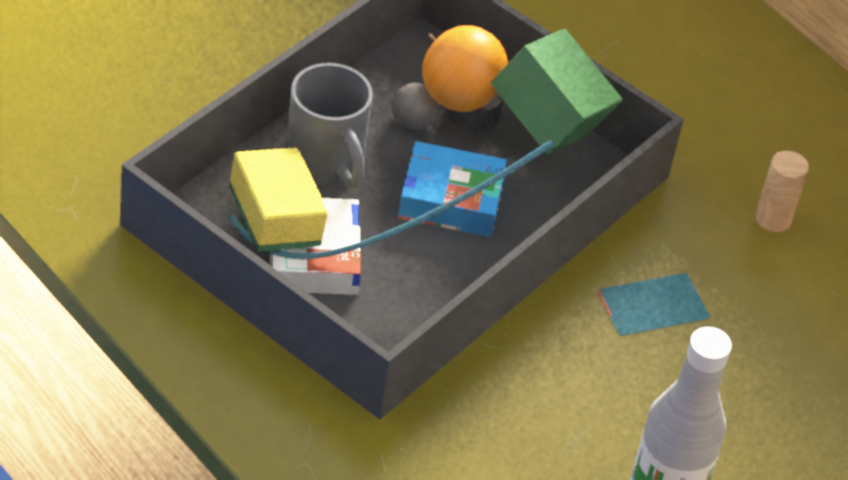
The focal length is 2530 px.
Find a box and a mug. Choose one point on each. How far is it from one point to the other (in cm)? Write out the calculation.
Box: at (449, 181), depth ≈ 222.1 cm
Mug: at (330, 122), depth ≈ 218.4 cm
Offset in the image plane ≈ 11.4 cm
Depth offset = 222.1 − 218.4 = 3.7 cm
Distance = √(offset in the image plane² + depth offset²) = √(11.4² + 3.7²) = 12.0 cm
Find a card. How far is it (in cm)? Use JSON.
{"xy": [653, 304], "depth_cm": 219.2}
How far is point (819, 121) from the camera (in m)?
2.372
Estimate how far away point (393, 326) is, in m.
2.139
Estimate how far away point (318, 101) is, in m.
2.257
